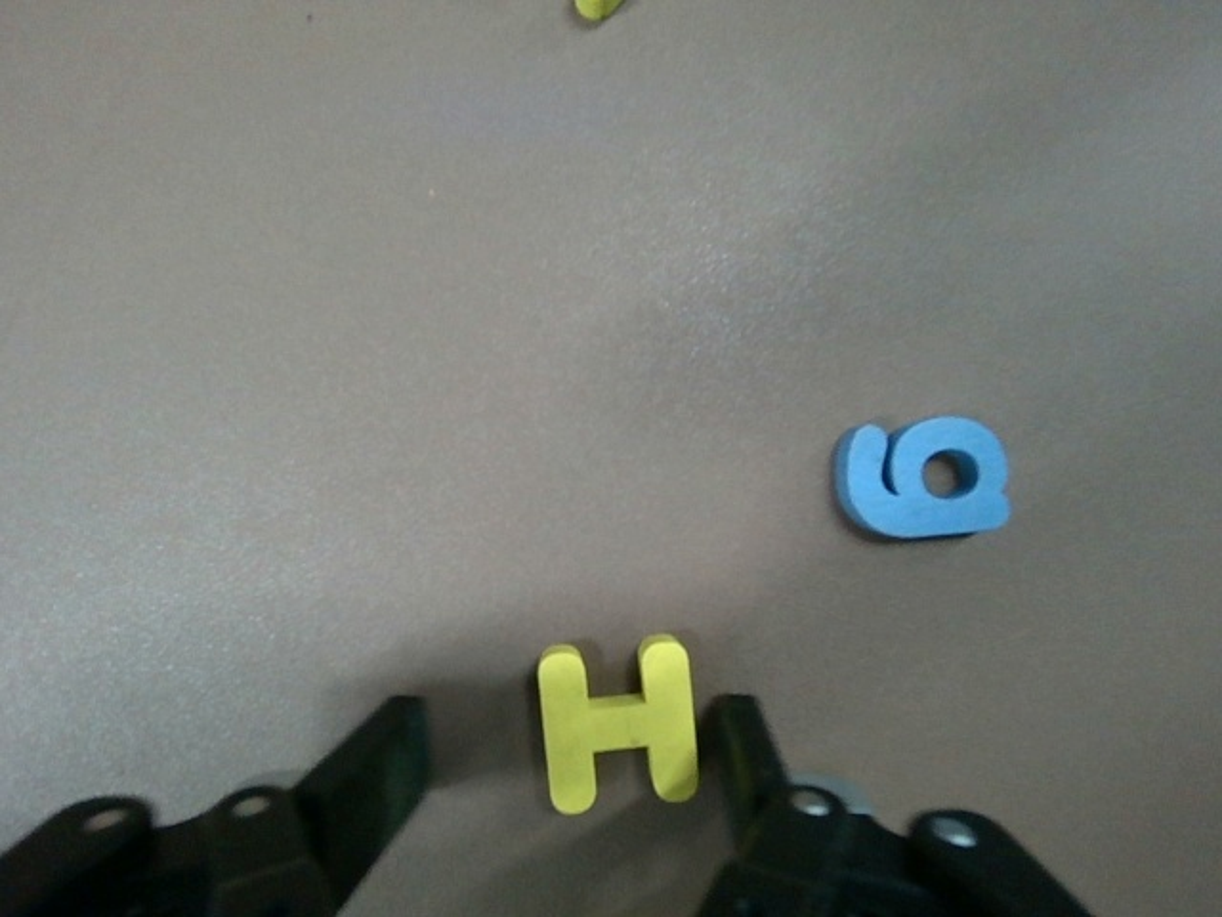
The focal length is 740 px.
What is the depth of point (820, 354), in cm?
15.1
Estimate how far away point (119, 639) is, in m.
0.14
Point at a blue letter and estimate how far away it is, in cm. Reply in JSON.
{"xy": [923, 480], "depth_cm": 15.0}
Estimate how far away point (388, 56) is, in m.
0.15
